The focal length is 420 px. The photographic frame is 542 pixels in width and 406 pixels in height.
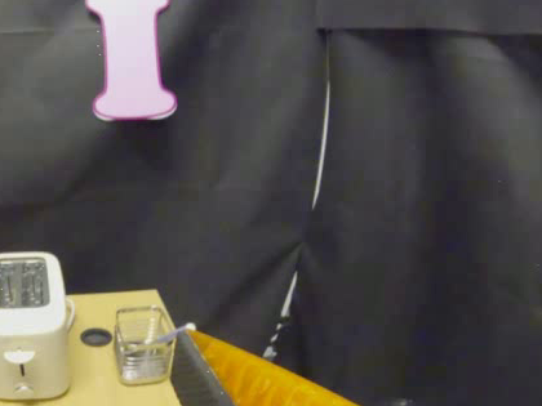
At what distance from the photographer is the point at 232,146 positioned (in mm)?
908

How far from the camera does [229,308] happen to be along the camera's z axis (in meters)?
1.03

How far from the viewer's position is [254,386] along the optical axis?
0.12m

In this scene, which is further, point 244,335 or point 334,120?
point 244,335

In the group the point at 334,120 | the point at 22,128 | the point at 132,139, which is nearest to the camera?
the point at 22,128

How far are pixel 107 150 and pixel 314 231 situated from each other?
0.54m

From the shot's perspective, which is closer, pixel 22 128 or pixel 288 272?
pixel 22 128

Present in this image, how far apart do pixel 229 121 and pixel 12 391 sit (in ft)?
2.34

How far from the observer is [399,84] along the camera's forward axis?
0.77 meters

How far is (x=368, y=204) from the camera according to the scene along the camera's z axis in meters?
0.88

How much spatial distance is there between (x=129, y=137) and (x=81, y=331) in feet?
1.44

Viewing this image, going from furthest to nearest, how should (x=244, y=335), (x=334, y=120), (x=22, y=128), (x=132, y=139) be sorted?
(x=244, y=335)
(x=334, y=120)
(x=132, y=139)
(x=22, y=128)

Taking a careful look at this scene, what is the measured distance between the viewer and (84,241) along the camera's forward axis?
2.608ft

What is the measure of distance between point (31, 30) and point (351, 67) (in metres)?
0.67

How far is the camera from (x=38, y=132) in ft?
2.26

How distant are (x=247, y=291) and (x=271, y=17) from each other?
0.73 metres

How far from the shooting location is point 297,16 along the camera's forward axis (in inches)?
34.55

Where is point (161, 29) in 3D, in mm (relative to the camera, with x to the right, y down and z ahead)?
(-191, -397, 753)

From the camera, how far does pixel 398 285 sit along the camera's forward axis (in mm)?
808

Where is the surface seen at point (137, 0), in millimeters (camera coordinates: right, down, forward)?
(-227, -460, 713)

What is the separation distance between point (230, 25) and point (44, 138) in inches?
19.23

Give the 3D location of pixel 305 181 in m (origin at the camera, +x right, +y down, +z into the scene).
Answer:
(0.084, -0.056, 0.997)

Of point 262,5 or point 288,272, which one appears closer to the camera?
point 262,5
